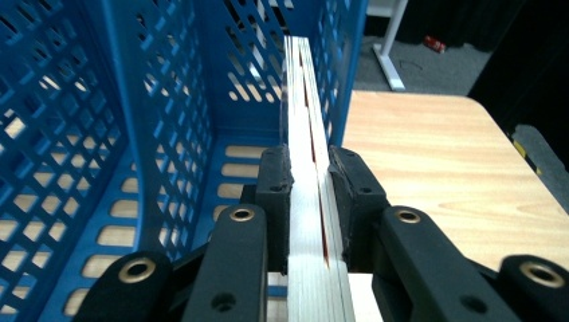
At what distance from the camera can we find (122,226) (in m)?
0.225

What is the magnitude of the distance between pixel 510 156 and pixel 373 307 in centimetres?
24.1

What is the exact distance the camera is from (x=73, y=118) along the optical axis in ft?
0.651

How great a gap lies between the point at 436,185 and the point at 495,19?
2.006m

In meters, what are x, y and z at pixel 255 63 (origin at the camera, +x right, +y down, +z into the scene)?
(-0.023, -0.077, 0.232)

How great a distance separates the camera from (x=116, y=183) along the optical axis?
0.811 feet

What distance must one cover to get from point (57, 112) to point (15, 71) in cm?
3.4

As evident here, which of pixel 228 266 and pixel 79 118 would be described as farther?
pixel 79 118

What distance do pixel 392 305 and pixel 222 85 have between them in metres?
0.218

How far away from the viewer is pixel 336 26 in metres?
0.136

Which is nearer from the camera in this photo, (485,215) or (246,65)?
(246,65)

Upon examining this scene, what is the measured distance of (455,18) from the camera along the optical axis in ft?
5.594

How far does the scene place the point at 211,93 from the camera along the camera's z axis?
0.818ft

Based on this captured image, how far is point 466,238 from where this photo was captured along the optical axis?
241 mm

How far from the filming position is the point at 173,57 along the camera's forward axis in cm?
15.6

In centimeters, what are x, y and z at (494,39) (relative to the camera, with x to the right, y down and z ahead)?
(131.0, -75.5, 180.0)

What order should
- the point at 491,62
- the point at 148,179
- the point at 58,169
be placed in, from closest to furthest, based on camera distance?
1. the point at 148,179
2. the point at 58,169
3. the point at 491,62

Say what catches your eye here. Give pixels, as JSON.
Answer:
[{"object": "thin book", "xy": [303, 121]}]
